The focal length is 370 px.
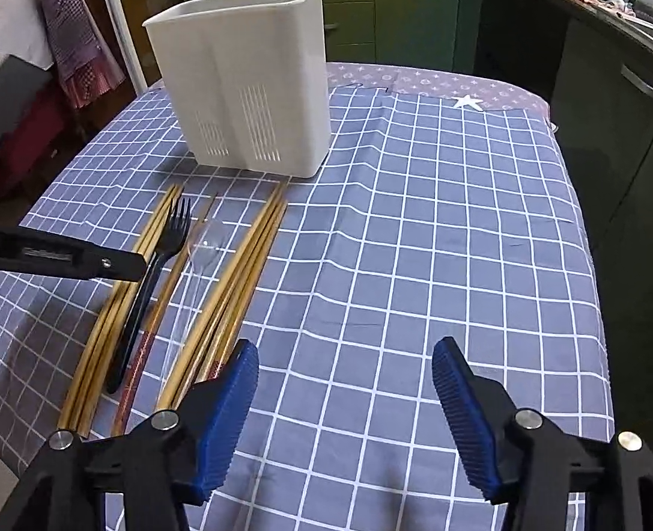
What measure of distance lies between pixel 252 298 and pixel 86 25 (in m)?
1.30

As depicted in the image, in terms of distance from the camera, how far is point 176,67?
25.8 cm

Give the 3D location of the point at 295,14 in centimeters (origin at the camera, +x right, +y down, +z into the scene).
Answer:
(-2.2, -16.4, 20.1)

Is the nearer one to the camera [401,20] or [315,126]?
[315,126]

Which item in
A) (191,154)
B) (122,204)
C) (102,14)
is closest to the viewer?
(122,204)

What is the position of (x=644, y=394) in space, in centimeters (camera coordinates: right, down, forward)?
(67.8, 28.4, 53.7)

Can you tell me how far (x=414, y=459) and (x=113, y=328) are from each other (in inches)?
8.90

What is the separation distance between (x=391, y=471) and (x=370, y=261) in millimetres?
144

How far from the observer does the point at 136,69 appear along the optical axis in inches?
41.60

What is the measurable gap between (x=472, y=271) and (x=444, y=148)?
0.15 m

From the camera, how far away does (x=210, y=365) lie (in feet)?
0.73

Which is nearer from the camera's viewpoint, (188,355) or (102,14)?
(188,355)

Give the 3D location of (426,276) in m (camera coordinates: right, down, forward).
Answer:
(0.070, 0.008, 0.251)

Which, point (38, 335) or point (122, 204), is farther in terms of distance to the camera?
point (122, 204)

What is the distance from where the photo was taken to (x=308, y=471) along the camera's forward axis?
18.1cm

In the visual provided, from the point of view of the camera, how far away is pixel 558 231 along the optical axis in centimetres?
26.2

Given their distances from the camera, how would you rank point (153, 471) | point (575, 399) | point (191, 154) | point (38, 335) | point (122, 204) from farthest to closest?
point (191, 154) > point (122, 204) > point (38, 335) > point (575, 399) > point (153, 471)

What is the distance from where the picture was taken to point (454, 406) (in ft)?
0.29

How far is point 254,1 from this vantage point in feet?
0.81

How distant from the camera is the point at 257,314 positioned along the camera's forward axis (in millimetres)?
246

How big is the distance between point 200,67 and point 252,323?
7.96 inches

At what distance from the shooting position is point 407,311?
23.7 cm

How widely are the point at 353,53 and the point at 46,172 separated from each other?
4.949 ft
